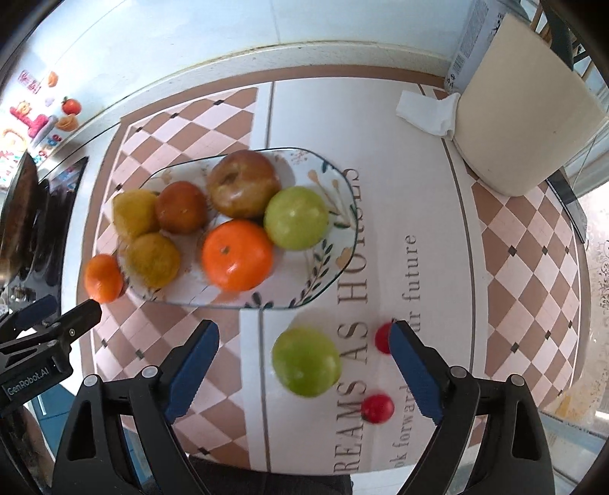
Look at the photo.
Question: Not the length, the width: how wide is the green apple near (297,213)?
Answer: 0.050 m

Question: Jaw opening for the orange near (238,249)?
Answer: 0.061 m

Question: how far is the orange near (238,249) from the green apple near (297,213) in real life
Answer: 0.054 m

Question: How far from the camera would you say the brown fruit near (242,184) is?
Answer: 0.180 m

